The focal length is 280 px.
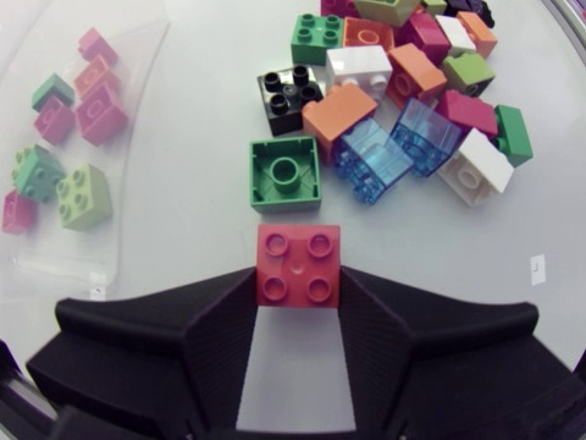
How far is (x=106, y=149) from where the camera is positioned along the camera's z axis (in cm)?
14.1

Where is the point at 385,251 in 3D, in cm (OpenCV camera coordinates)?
(4.7, 1.6, 13.6)

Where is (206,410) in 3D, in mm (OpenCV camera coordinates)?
(-17, 39, 45)

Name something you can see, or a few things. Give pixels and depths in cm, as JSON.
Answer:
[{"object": "red brick", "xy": [298, 264], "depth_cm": 10.8}, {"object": "dark green brick", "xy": [285, 174], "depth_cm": 13.2}]

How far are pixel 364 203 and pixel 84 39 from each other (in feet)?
0.600

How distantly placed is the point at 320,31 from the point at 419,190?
11.5 cm

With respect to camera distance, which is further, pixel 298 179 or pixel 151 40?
pixel 151 40

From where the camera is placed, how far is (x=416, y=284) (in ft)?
0.432

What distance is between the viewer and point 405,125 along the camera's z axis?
116mm

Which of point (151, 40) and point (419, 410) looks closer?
point (419, 410)

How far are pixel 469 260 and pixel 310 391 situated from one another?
111 mm

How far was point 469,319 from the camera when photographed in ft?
0.130

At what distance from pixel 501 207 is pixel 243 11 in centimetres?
23.8

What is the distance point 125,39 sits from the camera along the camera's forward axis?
0.130 meters

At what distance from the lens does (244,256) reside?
14.0 centimetres

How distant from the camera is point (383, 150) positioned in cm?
11.4

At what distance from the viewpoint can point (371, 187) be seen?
11.8cm

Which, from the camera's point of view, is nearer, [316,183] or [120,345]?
[120,345]
